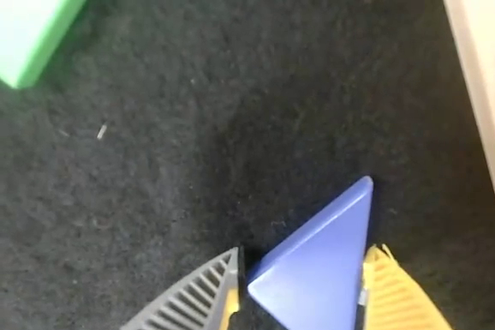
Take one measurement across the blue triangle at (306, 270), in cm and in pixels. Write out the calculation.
True span ≈ 3.0 cm
Endpoints: (258, 264), (360, 278)
Apparent span = √((360 - 258)² + (278 - 264)²) = 103 px
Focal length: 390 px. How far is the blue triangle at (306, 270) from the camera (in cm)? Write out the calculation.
Distance from the camera = focal length × true span / apparent span = 390 × 3.0 / 103 = 11.4 cm
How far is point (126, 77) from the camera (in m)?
0.100
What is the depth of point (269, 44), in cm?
9.6
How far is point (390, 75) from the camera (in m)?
0.099
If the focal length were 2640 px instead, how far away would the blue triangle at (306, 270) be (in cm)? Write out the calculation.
Distance from the camera = focal length × true span / apparent span = 2640 × 3.0 / 103 = 76.9 cm
